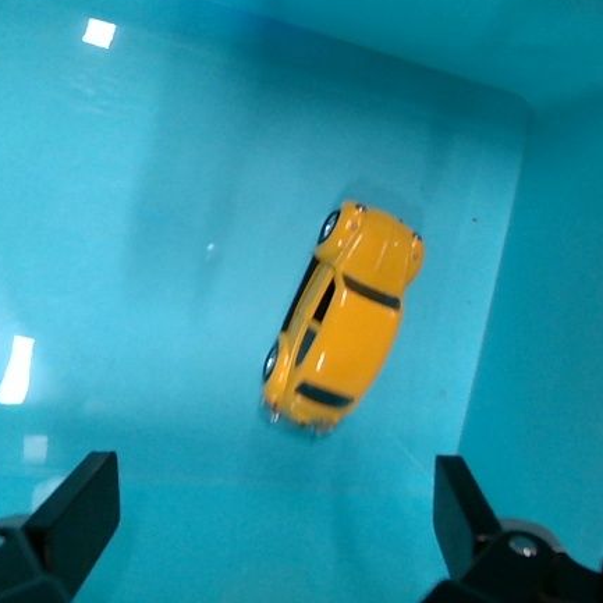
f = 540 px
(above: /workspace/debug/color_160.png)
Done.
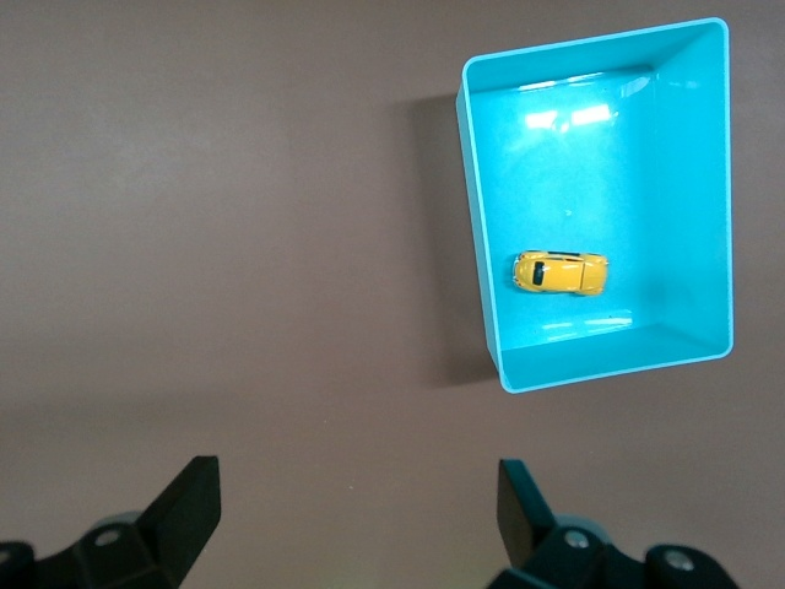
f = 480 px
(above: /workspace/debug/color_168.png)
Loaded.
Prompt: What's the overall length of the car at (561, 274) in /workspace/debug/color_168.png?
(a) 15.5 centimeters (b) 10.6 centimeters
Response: (b)

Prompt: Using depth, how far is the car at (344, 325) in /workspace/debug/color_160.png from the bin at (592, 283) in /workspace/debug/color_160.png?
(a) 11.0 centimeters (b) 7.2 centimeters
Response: (a)

